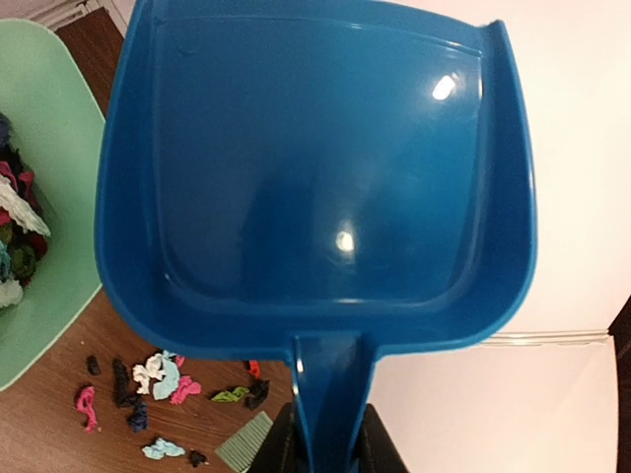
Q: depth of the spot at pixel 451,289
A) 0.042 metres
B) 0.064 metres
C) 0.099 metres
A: C
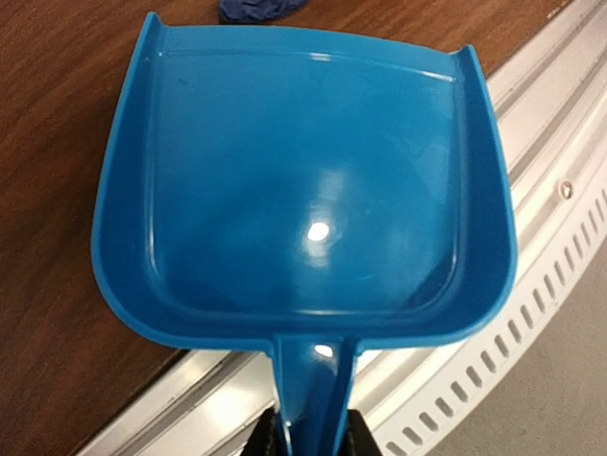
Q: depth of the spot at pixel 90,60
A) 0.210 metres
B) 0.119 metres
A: B
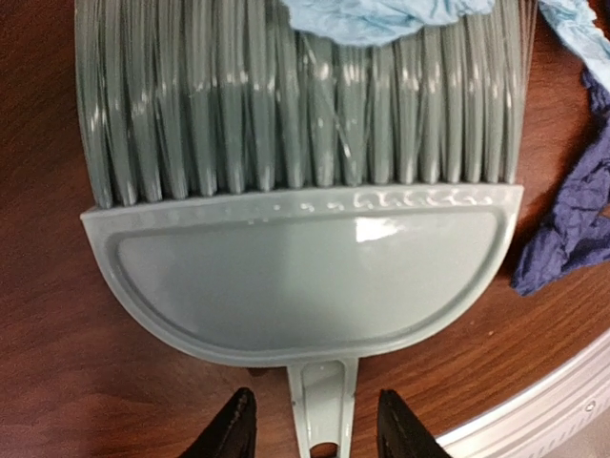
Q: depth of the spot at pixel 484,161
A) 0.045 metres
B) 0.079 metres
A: B
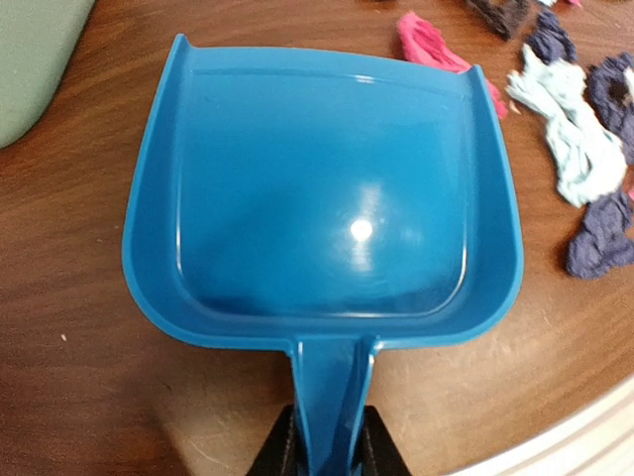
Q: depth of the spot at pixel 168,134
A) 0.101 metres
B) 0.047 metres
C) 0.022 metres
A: A
